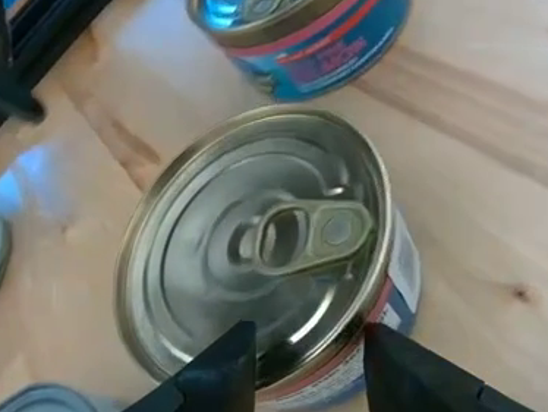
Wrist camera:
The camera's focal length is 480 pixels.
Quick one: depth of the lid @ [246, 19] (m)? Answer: 0.165
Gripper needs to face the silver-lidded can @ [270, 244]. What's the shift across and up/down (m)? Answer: 0.010 to the left / 0.019 up
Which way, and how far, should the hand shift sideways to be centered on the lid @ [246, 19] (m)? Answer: 0.018 to the left
